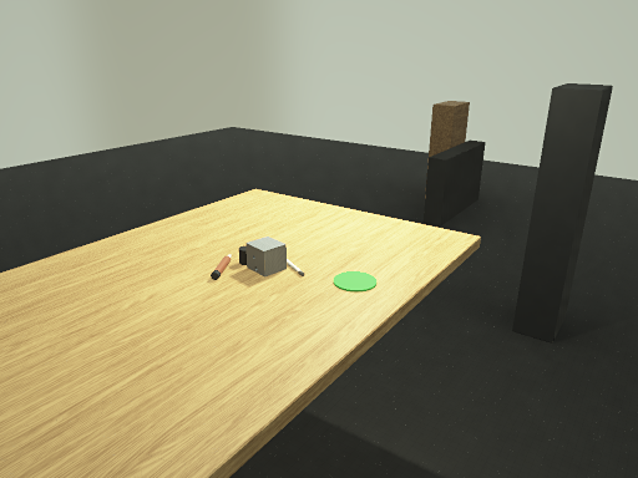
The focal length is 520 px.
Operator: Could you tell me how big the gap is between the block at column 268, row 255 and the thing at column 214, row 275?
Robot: about 4.0 centimetres
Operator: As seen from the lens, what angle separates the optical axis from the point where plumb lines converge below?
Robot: about 69°
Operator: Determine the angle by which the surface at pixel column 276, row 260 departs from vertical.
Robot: about 0°
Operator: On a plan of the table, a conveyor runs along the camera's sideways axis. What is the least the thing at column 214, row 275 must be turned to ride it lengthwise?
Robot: about 83°
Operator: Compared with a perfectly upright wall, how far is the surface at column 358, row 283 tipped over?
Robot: about 89°
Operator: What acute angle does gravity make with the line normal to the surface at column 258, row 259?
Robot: about 90°
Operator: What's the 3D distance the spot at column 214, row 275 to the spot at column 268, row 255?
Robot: about 11.3 centimetres
